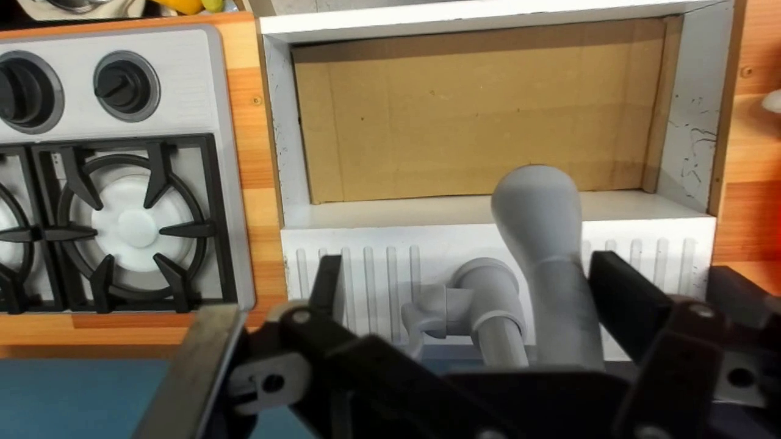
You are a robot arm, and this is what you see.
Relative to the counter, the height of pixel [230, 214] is 1.7 centimetres.
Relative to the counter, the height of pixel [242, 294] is 1.6 centimetres.
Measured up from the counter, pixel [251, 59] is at 0.0 centimetres.
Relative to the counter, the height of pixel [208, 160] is 2.4 centimetres.
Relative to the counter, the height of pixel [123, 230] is 3.0 centimetres.
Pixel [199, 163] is 1.9 centimetres above the counter.
